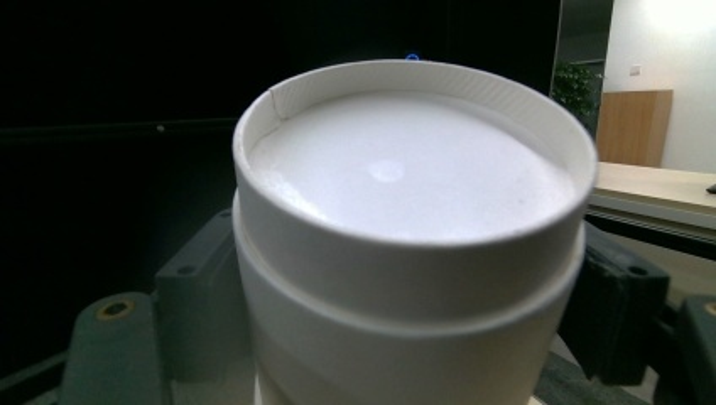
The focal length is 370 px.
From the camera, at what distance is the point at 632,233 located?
0.929 meters

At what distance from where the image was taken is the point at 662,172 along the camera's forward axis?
152.2cm

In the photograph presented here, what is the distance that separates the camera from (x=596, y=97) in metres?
4.071

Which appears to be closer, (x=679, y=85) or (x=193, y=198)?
(x=193, y=198)

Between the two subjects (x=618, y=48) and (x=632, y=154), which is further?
(x=618, y=48)

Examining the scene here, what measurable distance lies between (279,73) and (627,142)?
144.63 inches

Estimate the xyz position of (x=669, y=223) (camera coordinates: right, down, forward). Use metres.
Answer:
(0.942, 0.065, 1.099)

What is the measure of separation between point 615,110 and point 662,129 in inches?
17.18

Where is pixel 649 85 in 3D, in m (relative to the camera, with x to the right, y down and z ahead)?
(2.920, -1.170, 3.643)

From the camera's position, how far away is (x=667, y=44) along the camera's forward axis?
352.7 cm

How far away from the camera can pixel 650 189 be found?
127.7 cm

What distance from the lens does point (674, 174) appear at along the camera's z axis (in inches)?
58.55

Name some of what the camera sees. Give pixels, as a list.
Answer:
- uppermost cup (414, 228)

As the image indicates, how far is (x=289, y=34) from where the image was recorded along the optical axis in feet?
3.717

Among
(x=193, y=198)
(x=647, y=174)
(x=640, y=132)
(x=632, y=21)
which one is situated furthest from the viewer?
(x=632, y=21)

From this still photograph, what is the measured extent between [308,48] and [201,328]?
1.214 meters

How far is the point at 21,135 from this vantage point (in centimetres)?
89.4
